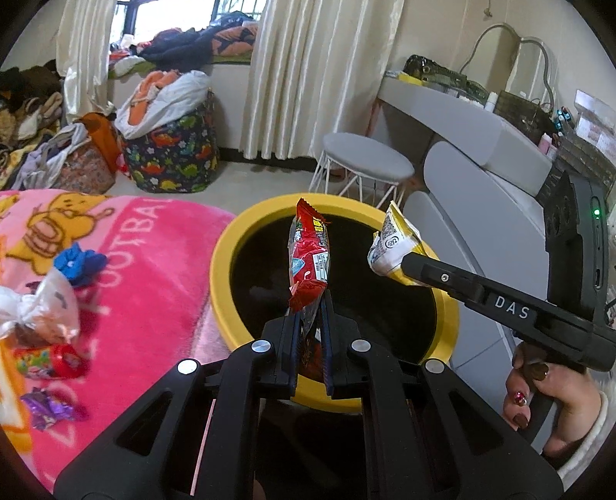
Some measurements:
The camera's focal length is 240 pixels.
Comparing the spot at pixel (449,147) with the yellow bin @ (221,265), the object at greater depth is the spot at pixel (449,147).
The distance of the red wrapper @ (310,265) from the pink blanket @ (146,269) is about 193 millimeters.
The picture puts the red wrapper @ (310,265) at a depth of 129 millimeters.
Measured from the camera, the spot at pixel (179,102) is 764 millimeters away.
The pink blanket @ (146,269) appears at a camera distance of 212 millimeters.
Looking through the camera, the spot at pixel (157,174) is about 959 millimeters away.
The spot at pixel (131,265) is at a depth of 208 millimeters.
